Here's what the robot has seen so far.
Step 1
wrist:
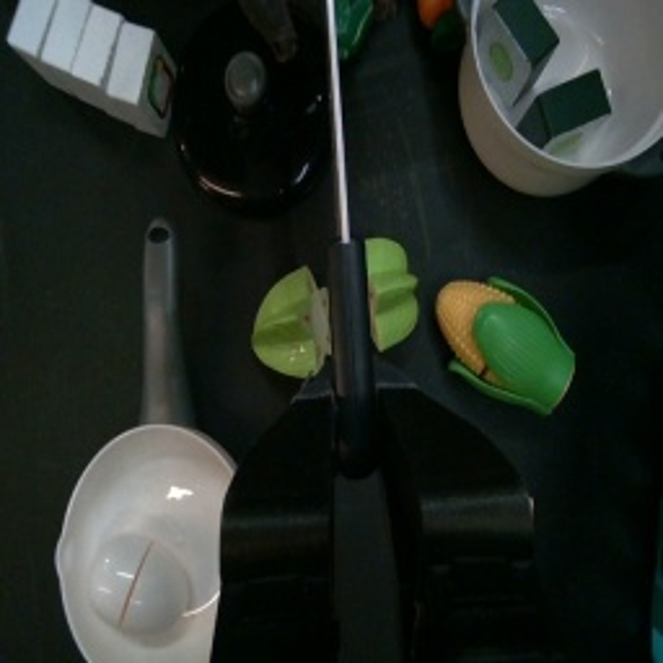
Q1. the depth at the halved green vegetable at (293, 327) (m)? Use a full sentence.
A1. The estimated depth of the halved green vegetable at (293, 327) from the camera is 0.224m.

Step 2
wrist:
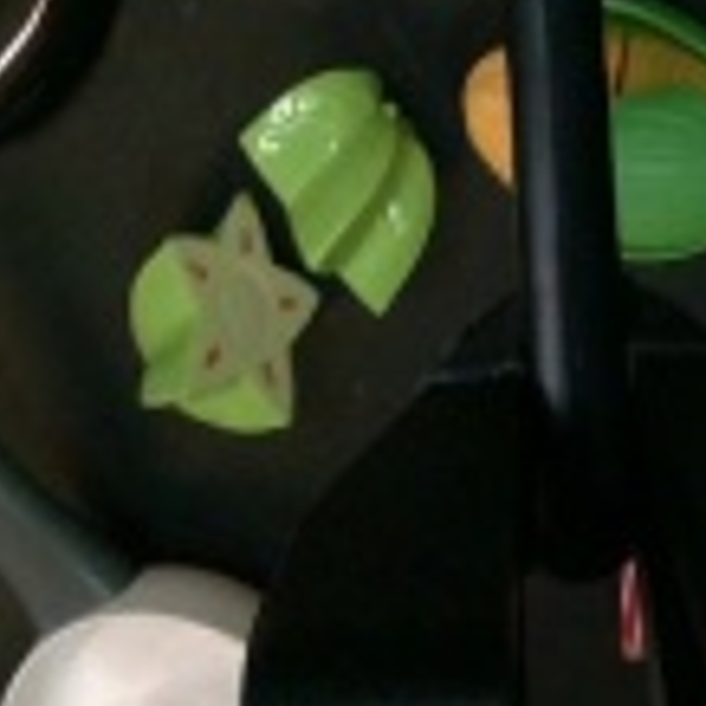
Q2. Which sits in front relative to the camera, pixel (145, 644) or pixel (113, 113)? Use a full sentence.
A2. Comparing pixel (145, 644) with pixel (113, 113), the nearer to the camera is pixel (113, 113).

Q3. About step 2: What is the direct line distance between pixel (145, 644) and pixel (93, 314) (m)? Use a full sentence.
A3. Measured in 3D, the distance from pixel (145, 644) to pixel (93, 314) is 0.083m.

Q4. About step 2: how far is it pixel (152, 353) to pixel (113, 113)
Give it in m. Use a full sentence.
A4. The 3D distance between pixel (152, 353) and pixel (113, 113) comes to 0.052m.

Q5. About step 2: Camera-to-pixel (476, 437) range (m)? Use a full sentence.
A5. The distance between the camera and pixel (476, 437) comes out to 0.099m.

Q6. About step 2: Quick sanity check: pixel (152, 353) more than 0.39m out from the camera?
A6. Nope

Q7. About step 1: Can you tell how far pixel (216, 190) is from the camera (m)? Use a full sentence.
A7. Seen from the camera, pixel (216, 190) lies at a depth of 0.261m.

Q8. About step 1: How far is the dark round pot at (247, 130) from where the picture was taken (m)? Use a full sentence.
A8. The camera depth at the dark round pot at (247, 130) is 0.259m.

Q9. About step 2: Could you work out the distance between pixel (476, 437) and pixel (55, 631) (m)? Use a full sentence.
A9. Measured point to point, pixel (476, 437) and pixel (55, 631) are 0.261m apart.

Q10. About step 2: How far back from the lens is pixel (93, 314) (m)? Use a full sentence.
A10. Pixel (93, 314) is at a depth of 0.322m.

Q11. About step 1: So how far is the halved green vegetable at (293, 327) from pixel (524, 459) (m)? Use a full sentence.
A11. The 3D distance between the halved green vegetable at (293, 327) and pixel (524, 459) comes to 0.154m.

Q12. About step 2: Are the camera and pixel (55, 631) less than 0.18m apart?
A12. Nope

